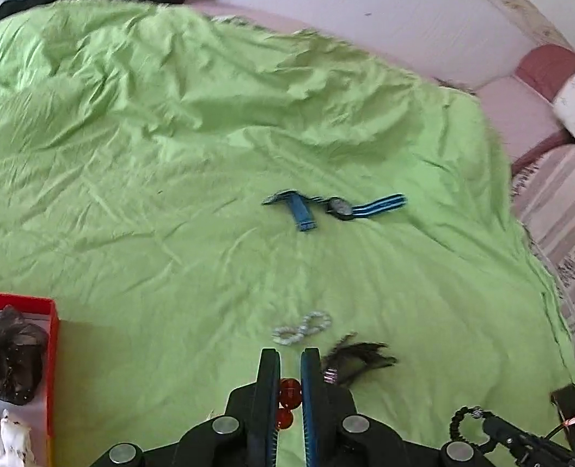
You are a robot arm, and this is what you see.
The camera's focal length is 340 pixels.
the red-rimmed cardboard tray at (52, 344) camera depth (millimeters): 204
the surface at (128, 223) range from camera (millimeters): 336
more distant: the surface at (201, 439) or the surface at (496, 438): surface at (496, 438)
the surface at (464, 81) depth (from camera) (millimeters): 801
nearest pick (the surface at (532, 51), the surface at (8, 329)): surface at (8, 329)
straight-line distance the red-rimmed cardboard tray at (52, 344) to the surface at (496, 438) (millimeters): 402
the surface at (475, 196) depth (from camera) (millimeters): 547
